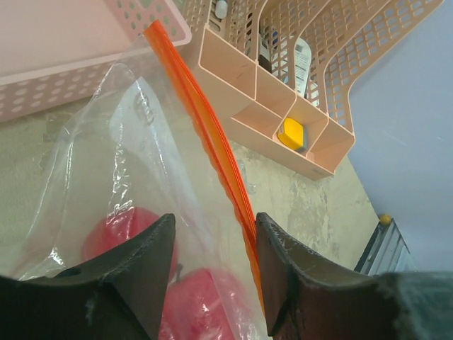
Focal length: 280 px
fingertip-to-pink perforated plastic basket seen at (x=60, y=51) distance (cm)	26.8
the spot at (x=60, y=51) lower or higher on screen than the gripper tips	higher
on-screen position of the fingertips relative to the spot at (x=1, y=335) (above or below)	above
